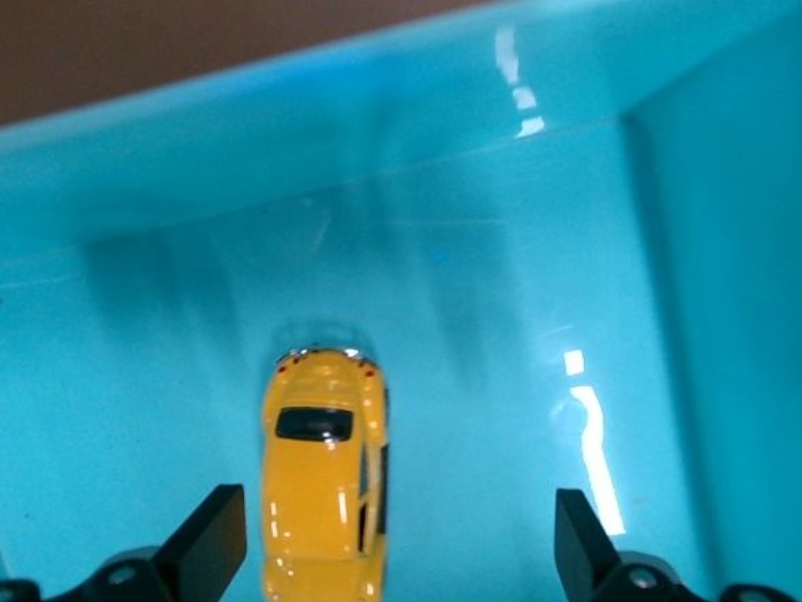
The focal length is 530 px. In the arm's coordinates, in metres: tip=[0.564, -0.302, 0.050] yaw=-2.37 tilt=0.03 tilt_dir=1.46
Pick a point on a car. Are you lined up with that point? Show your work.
Car: at (326, 481)
Going straight down, the gripper lands at: (415, 436)
Error right in the image ~ -0.029 m
Error up in the image ~ -0.003 m
Image right, in the arm's axes = (cos(yaw), sin(yaw)) = (cos(-2.37), sin(-2.37)) = (-0.717, -0.697)
Image up, in the arm's axes = (-sin(yaw), cos(yaw)) = (0.697, -0.717)
Move = error right * image right + error up * image up = -0.029 * (-0.717, -0.697) + (-0.003) * (0.697, -0.717) = (0.019, 0.022) m
Goal = tip + move = (0.564, -0.302) + (0.019, 0.022) = (0.583, -0.280) m
Length of the move = sqrt(0.019**2 + 0.022**2) = 0.029 m
Lined up (within 0.02 m)? 0.029 >= 0.02, so no
